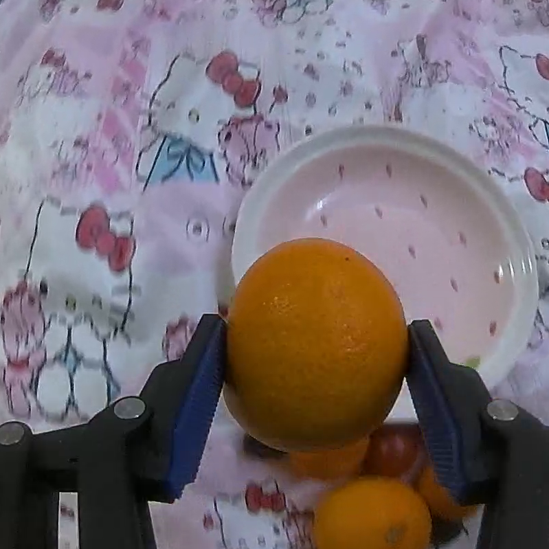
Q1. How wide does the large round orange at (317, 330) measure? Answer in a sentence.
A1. To grasp the large round orange at (317, 330), the gripper must open about 4.7 cm.

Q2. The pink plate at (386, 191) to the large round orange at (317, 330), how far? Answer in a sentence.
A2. The vector from the pink plate at (386, 191) to the large round orange at (317, 330) has a length of 21.5 cm.

